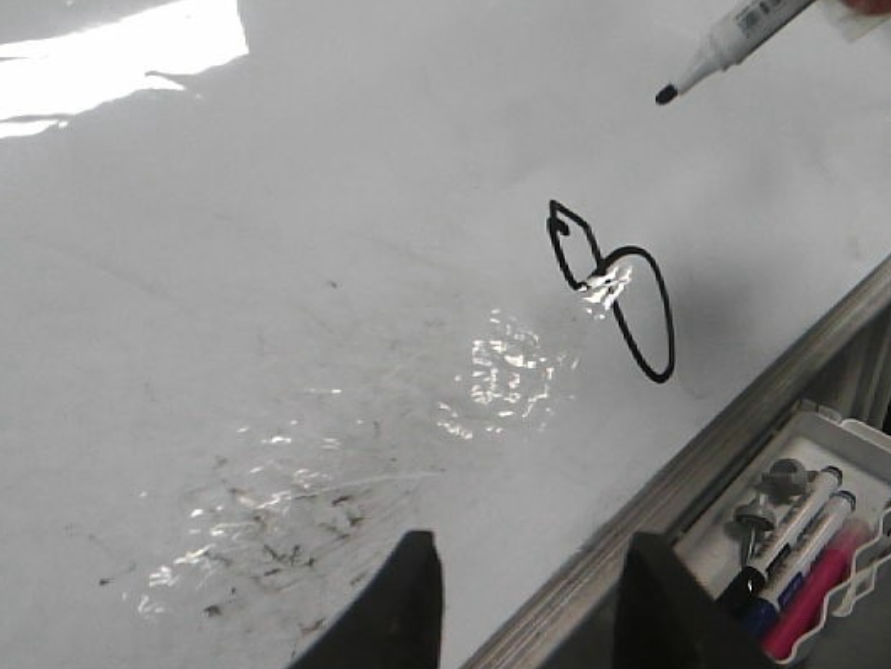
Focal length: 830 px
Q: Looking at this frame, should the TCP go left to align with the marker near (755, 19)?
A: No.
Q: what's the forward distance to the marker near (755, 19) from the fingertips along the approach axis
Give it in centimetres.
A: 17.7 cm.
